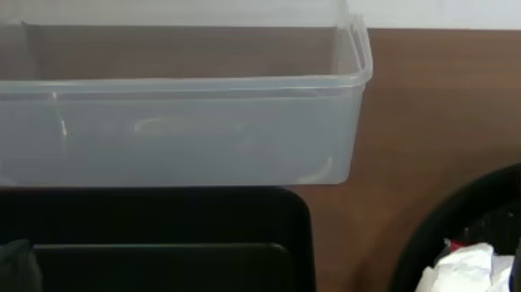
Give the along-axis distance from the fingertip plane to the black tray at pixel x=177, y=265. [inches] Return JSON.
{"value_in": 5.9}
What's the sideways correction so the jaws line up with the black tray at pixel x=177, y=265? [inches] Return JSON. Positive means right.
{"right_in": -2.5}
